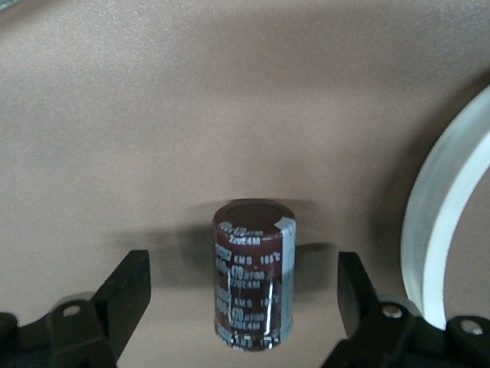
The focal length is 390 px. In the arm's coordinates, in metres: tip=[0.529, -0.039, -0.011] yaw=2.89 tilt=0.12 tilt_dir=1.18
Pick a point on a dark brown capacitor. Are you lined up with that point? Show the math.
Dark brown capacitor: pixel (252, 273)
Spot straight below the gripper: (242, 278)
Error right in the picture ≈ 0.007 m
Error up in the picture ≈ 0.022 m
Picture right, in the arm's axes = (cos(yaw), sin(yaw)) = (cos(2.89), sin(2.89)) = (-0.969, 0.249)
Picture up, in the arm's axes = (-sin(yaw), cos(yaw)) = (-0.249, -0.969)
Move = error right × picture right + error up × picture up = 0.007 × (-0.969, 0.249) + 0.022 × (-0.249, -0.969) = (-0.012, -0.020) m
New position = tip + move = (0.529, -0.039) + (-0.012, -0.020) = (0.517, -0.059) m
Length of the move = √((-0.012)² + (-0.020)²) = 0.023 m
Lined up (within 0.02 m)? 0.023 ≥ 0.02, so no
